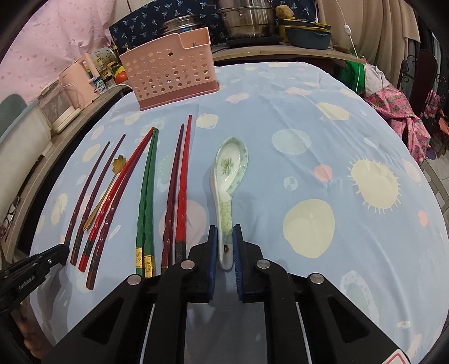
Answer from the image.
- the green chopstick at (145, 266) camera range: 4.7 inches
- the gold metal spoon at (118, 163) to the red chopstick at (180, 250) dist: 6.5 inches
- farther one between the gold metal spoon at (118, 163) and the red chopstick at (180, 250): the gold metal spoon
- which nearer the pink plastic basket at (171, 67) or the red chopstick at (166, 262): the red chopstick
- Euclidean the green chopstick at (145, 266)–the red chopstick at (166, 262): 0.8 inches
